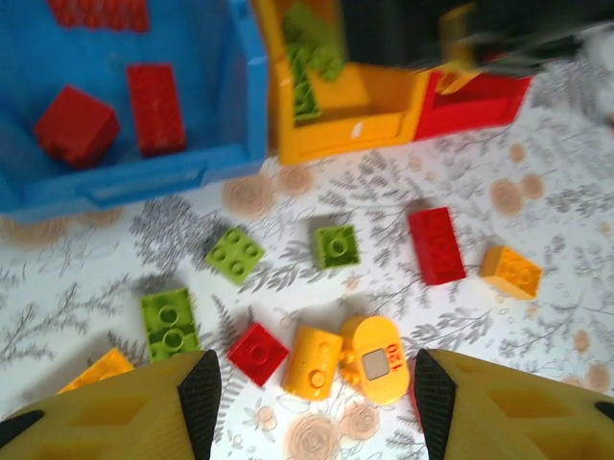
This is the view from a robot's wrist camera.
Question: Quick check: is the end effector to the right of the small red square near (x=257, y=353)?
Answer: Yes

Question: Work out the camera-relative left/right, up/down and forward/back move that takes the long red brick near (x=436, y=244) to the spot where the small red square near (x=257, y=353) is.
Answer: Left 14.4 centimetres; down 7.2 centimetres; back 6.2 centimetres

